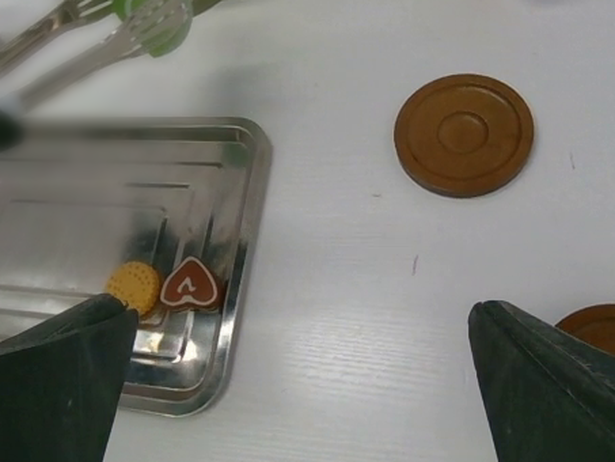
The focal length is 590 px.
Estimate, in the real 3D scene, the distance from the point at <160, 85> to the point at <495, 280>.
about 14.3 in
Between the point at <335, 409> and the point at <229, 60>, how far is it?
about 13.4 in
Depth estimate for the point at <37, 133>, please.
about 22.9 in
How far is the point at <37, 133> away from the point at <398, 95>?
about 14.0 in
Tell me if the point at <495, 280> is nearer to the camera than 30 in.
yes
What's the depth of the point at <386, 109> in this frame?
about 19.9 in
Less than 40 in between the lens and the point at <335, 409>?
yes
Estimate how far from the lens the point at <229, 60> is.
about 22.2 in
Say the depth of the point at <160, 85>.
about 22.6 in
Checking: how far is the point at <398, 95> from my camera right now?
about 19.9 in
